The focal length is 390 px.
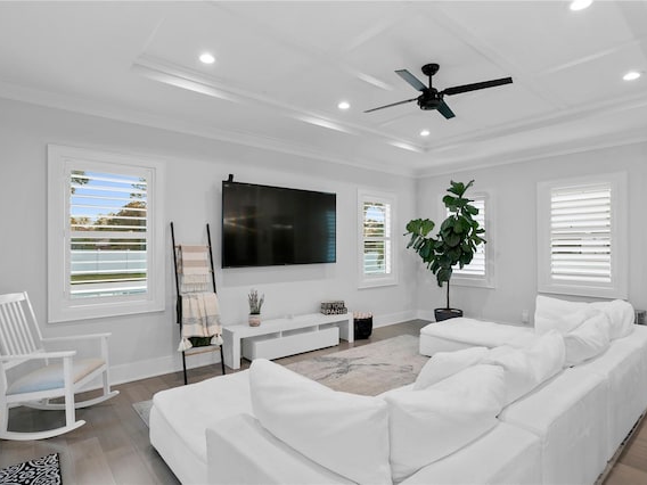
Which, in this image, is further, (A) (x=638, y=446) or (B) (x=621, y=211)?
(B) (x=621, y=211)

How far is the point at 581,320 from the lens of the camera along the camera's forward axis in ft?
9.62

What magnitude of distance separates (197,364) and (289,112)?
288 centimetres

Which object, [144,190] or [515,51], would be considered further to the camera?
[144,190]

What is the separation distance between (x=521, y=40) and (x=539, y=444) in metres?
2.63

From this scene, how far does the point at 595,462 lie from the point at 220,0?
10.7ft

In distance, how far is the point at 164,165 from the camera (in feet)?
13.4

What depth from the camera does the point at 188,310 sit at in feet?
12.8

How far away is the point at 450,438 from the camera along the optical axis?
1359 millimetres

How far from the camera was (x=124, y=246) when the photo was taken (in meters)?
3.86

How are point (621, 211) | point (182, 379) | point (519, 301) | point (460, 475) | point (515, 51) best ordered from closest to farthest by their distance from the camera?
point (460, 475), point (515, 51), point (182, 379), point (621, 211), point (519, 301)

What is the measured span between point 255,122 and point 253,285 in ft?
6.22

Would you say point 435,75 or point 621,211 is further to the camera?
point 621,211

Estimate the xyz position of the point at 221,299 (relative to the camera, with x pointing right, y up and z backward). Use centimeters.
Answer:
(-116, -66, -450)

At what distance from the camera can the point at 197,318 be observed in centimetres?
393

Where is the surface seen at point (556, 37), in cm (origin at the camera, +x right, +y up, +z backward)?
(163, 144, -272)

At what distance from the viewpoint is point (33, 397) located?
272 cm

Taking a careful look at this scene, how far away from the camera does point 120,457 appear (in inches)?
98.7

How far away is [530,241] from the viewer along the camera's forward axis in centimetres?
543

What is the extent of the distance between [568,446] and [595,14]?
8.32 feet

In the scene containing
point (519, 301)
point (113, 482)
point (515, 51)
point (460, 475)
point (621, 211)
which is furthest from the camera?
point (519, 301)

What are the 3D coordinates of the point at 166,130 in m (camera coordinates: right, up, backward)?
(-1.63, 1.17, -4.12)

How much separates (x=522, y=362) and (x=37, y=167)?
12.9ft
